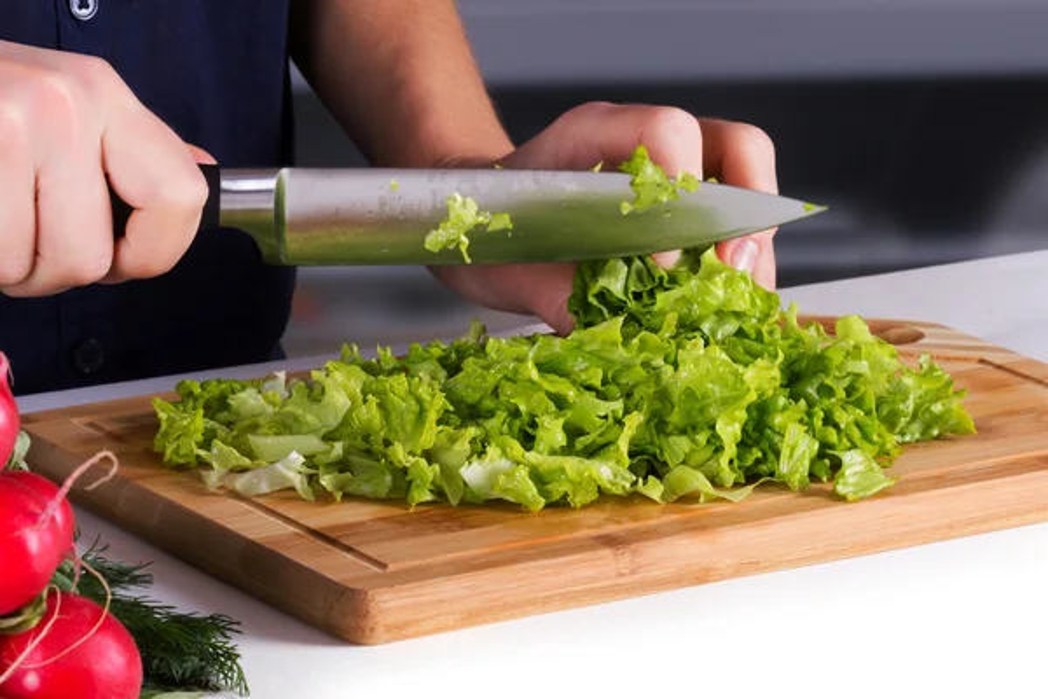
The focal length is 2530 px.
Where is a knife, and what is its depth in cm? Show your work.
Pixel: (420, 207)
Edge pixels: (116, 212), (818, 212)
Apparent span = 818 − 116 = 702 px
Real span ≈ 26.0 cm
Depth = focal length × real span / apparent span = 2530 × 26.0 / 702 = 93.7 cm
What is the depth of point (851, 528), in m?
0.836
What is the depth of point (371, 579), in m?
0.781
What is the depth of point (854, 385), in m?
0.904
